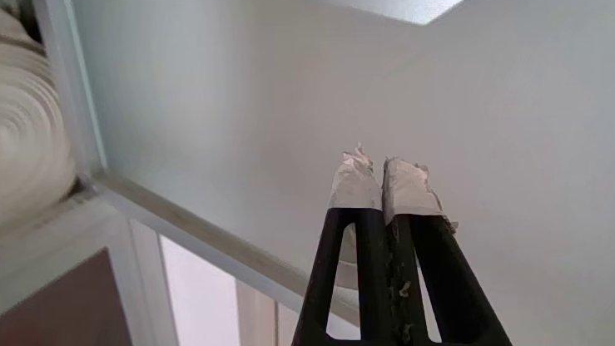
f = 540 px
Operator: How far off is the surface at (x=489, y=7) from whoever took this picture (millimetres)? Number only.
Robot: 299
Operator: What distance separates the surface at (x=47, y=234) from the camera (millimetres)? Number only.
Robot: 579
Operator: Distance of the surface at (x=493, y=107) from the lens (millimetres)? Number only.
Robot: 322
Operator: How much farther than the surface at (x=545, y=12) is the surface at (x=572, y=244) from the camera (millimetres)? Number only.
Robot: 46
Operator: I need the actual distance from the surface at (x=572, y=244) to the surface at (x=520, y=3), not the on-screen one. [millimetres] Number only.
Robot: 150
Operator: I want to know how far the surface at (x=520, y=3) is from the camera. [millimetres] Number only.
Robot: 288
Operator: How much distance lies between the surface at (x=575, y=169) and the surface at (x=47, y=234), point to point (millimetres)? Number only.
Robot: 513
